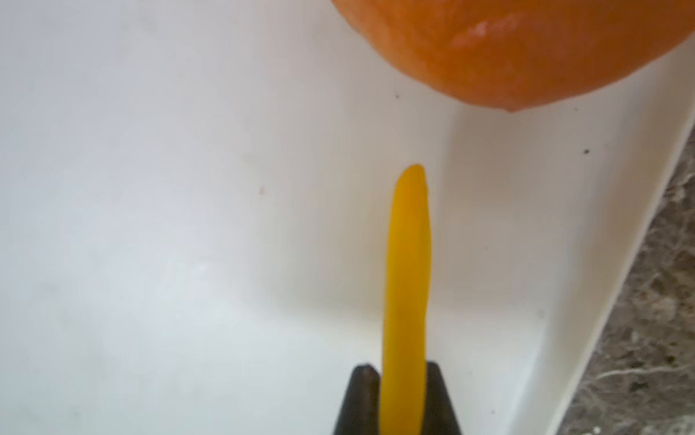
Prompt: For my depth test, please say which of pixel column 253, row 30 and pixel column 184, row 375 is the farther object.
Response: Pixel column 184, row 375 is further.

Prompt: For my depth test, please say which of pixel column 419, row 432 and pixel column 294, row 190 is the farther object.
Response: Pixel column 294, row 190 is further.

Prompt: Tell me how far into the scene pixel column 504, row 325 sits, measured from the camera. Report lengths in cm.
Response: About 12.2 centimeters.

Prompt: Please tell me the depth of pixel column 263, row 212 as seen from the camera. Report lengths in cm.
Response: Looks like 10.7 centimeters.

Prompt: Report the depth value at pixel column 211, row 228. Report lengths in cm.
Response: 10.9 centimeters, roughly.

